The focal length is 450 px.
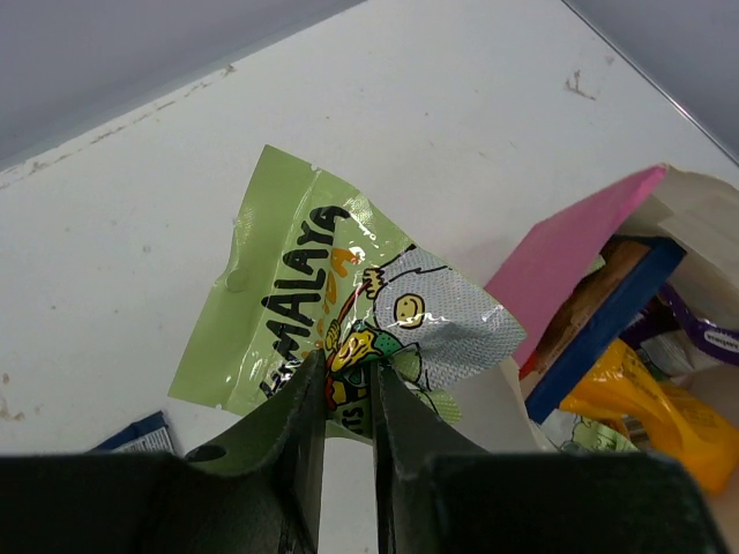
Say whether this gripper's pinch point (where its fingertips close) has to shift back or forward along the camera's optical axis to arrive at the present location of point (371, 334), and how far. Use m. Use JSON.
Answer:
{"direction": "back", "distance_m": 0.019}

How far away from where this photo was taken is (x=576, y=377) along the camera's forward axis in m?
0.28

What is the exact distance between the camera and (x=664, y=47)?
599 millimetres

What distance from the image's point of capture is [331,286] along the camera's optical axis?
13.9 cm

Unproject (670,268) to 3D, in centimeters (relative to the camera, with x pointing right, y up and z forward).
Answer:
(17.1, 0.7, 26.1)

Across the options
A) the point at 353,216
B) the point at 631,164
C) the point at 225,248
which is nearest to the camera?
the point at 353,216

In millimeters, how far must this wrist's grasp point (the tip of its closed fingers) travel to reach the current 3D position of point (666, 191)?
185

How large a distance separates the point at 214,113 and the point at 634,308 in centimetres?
46.3

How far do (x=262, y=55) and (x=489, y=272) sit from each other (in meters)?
0.37

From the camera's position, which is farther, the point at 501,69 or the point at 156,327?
the point at 501,69

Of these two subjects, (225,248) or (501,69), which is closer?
(225,248)

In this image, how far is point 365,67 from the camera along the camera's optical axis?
549mm

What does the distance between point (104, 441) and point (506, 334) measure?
0.38 meters

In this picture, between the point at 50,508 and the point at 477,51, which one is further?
the point at 477,51

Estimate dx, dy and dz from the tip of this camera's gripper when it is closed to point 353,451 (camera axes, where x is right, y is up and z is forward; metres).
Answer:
(-0.013, -0.130, 0.256)

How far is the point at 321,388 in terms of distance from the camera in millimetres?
118

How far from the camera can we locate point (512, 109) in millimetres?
549

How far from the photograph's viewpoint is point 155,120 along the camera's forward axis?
497 mm

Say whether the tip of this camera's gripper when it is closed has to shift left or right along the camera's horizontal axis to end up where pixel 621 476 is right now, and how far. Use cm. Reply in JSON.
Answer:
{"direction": "right", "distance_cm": 2.6}

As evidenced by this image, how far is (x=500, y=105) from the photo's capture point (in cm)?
55.0

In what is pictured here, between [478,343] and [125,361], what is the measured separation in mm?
385

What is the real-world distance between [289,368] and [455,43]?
559 millimetres

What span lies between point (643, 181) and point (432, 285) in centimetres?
12.6

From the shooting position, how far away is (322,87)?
1.747ft

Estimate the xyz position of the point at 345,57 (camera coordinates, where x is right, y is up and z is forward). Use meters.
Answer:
(-0.038, 0.275, 0.551)

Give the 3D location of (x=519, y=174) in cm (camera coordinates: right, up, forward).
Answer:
(16.4, 12.3, 52.0)

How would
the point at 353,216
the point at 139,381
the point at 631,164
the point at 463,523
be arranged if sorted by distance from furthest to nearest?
the point at 631,164, the point at 139,381, the point at 353,216, the point at 463,523
